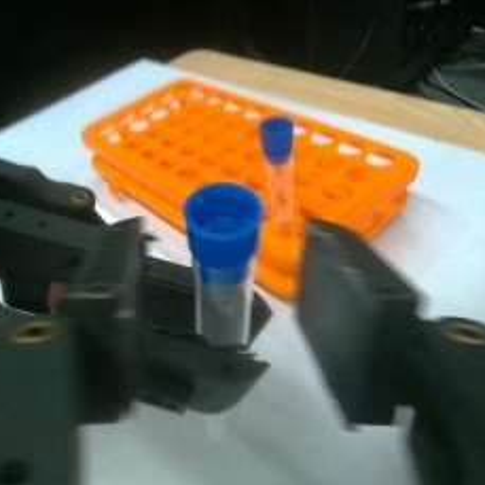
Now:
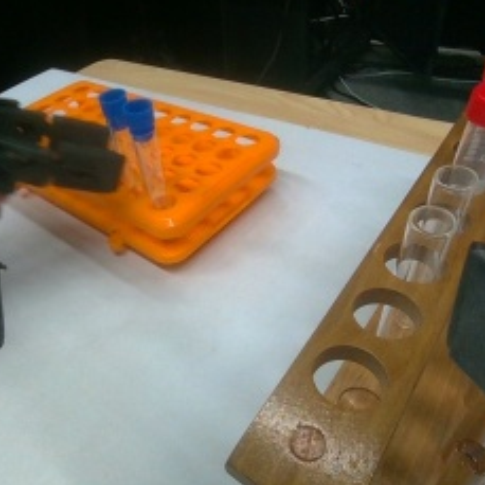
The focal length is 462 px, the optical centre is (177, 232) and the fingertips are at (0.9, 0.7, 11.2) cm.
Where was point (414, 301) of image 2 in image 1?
out of view
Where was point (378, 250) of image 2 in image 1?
out of view
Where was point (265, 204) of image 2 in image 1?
[393, 231]
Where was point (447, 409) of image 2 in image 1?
out of view
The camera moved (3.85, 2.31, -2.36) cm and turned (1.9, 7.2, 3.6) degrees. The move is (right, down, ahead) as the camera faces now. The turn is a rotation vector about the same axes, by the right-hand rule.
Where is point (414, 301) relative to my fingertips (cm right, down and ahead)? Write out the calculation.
Match in image 1: out of view, so can't triangulate
Estimated depth ≈ 16.2 cm
Right of the camera = (x − centre x) × depth ÷ focal length = (414 − 177) × 16.2 ÷ 462 = 8.3 cm
Down from the camera = (y − centre y) × depth ÷ focal length = (301 − 232) × 16.2 ÷ 462 = 2.4 cm
Offset = (right, down, depth) − fingertips = (8.3, 2.4, 16.2) − (0.9, 0.7, 11.2) = (7.4, 1.7, 5.0) cm
Between the fingers? no
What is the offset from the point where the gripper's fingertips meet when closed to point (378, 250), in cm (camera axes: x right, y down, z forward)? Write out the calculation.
Match in image 1: out of view, so can't triangulate
Estimated depth ≈ 18.3 cm
Right of the camera = (x − centre x) × depth ÷ focal length = (378 − 177) × 18.3 ÷ 462 = 8.0 cm
Down from the camera = (y − centre y) × depth ÷ focal length = (250 − 232) × 18.3 ÷ 462 = 0.7 cm
Offset = (right, down, depth) − fingertips = (8.0, 0.7, 18.3) − (0.9, 0.7, 11.2) = (7.1, 0.0, 7.1) cm
Between the fingers? no
